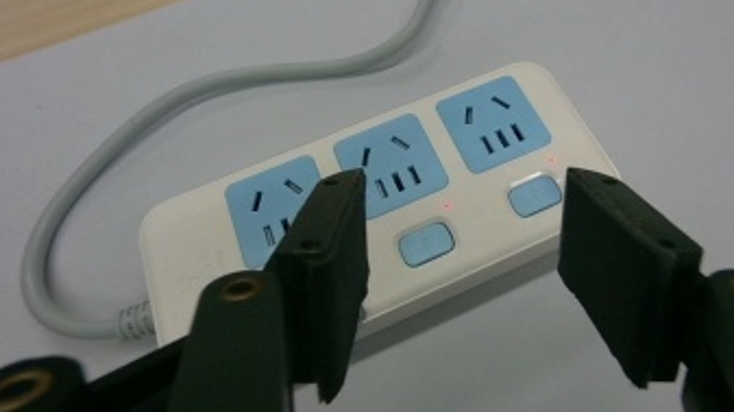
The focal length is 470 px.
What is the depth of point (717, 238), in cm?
18.7
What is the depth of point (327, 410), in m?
0.165
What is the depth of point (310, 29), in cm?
24.2
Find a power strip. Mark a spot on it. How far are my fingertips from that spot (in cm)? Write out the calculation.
Where the fingertips would meet: at (467, 204), depth ≈ 11.4 cm
Power strip: at (462, 155), depth ≈ 17.3 cm
Forward = object depth - fingertip depth = 17.3 - 11.4 = 5.9 cm
Right of the fingertips ≈ 0.3 cm
Down from the fingertips ≈ -1.4 cm
Distance = √(forward² + right² + down²) = √(5.9² + 0.3² + (-1.4)²) = 6.1 cm
